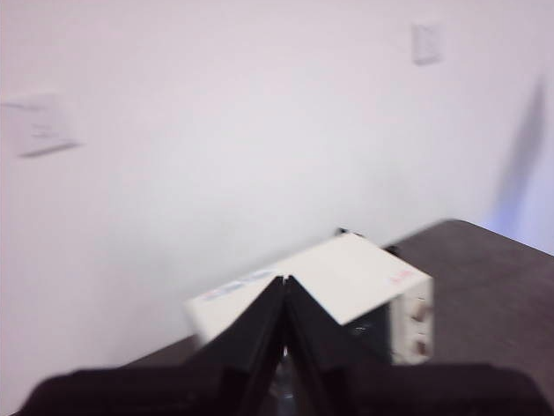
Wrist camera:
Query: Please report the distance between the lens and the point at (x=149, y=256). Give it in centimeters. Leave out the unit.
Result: 80.6
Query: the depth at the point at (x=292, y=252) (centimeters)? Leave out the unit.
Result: 98.0
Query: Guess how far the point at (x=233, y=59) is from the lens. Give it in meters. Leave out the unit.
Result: 0.762
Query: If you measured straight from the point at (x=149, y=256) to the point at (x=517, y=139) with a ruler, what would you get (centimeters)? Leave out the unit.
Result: 118.1
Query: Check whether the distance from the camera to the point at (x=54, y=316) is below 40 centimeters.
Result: No.
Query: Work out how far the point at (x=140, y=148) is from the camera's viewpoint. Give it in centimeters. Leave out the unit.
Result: 73.4
